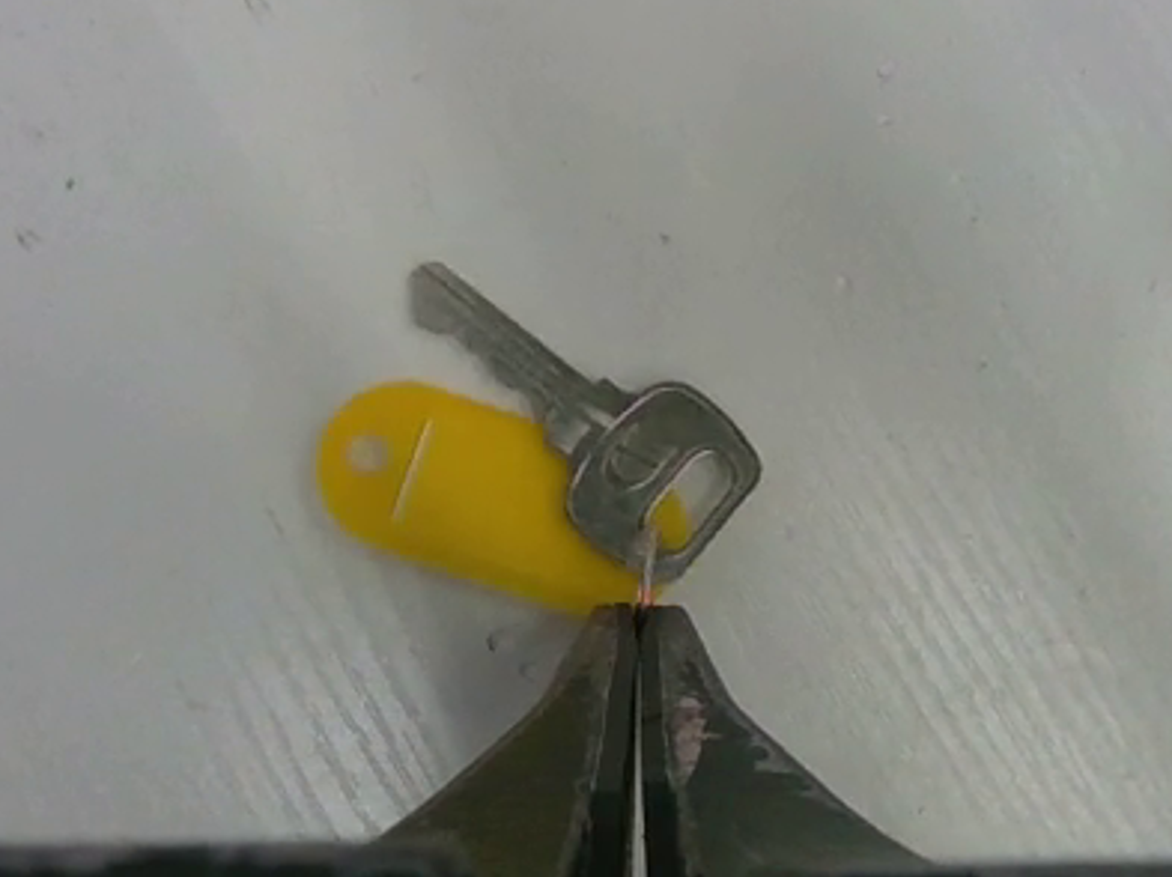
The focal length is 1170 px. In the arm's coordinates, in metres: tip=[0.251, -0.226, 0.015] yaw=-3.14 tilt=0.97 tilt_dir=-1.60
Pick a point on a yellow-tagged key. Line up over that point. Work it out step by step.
Yellow-tagged key: at (442, 481)
Spot straight below the gripper: (637, 630)
Offset right in the picture ~ -0.025 m
Offset up in the picture ~ 0.019 m
Picture right, in the arm's axes = (cos(yaw), sin(yaw)) = (cos(-3.14), sin(-3.14)) = (-1.000, -0.002)
Picture up, in the arm's axes = (-sin(yaw), cos(yaw)) = (0.002, -1.000)
Move = offset right * picture right + offset up * picture up = -0.025 * (-1.000, -0.002) + 0.019 * (0.002, -1.000) = (0.025, -0.019) m
New position = tip + move = (0.251, -0.226) + (0.025, -0.019) = (0.276, -0.245) m
Distance to move = sqrt(0.025**2 + (-0.019)**2) = 0.031 m
Lined up already (within 0.02 m)? 0.031 >= 0.02, so no
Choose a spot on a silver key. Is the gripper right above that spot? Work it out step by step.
Silver key: at (633, 445)
Spot straight below the gripper: (637, 630)
Offset right in the picture ~ 0.000 m
Offset up in the picture ~ 0.024 m
Picture right, in the arm's axes = (cos(yaw), sin(yaw)) = (cos(-3.14), sin(-3.14)) = (-1.000, -0.002)
Picture up, in the arm's axes = (-sin(yaw), cos(yaw)) = (0.002, -1.000)
Move = offset right * picture right + offset up * picture up = 0.000 * (-1.000, -0.002) + 0.024 * (0.002, -1.000) = (0.000, -0.024) m
New position = tip + move = (0.251, -0.226) + (0.000, -0.024) = (0.251, -0.250) m
Distance to move = sqrt(0.000**2 + (-0.024)**2) = 0.024 m
Lined up (within 0.02 m)? 0.024 >= 0.02, so no
